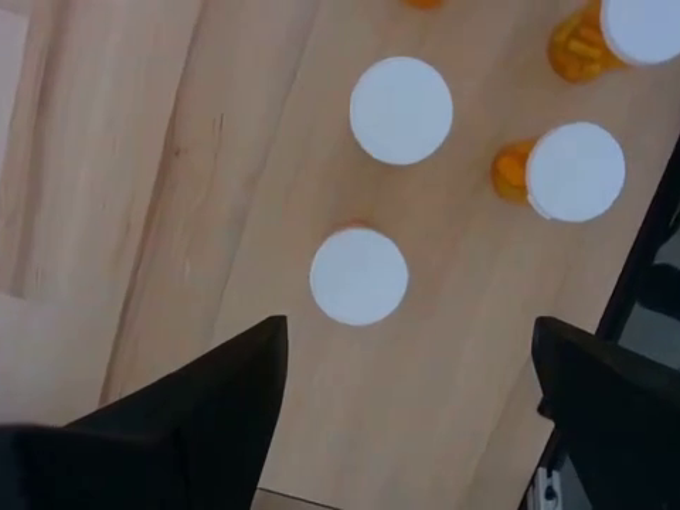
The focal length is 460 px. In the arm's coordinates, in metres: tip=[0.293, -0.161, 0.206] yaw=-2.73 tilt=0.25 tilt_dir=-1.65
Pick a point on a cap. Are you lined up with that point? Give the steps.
Cap: pixel (360, 276)
Going straight down, the gripper lands at: (372, 271)
Gap right in the image ~ -0.006 m
Gap up in the image ~ -0.003 m
Image right, in the arm's axes = (cos(yaw), sin(yaw)) = (cos(-2.73), sin(-2.73)) = (-0.916, -0.400)
Image up, in the arm's axes = (-sin(yaw), cos(yaw)) = (0.400, -0.916)
Move = gap right * image right + gap up * image up = -0.006 * (-0.916, -0.400) + (-0.003) * (0.400, -0.916) = (0.004, 0.005) m
Target = tip + move = (0.293, -0.161) + (0.004, 0.005) = (0.297, -0.156) m
Length of the move = sqrt(0.004**2 + 0.005**2) = 0.006 m
Lined up (within 0.02 m)? 0.006 < 0.02, so yes
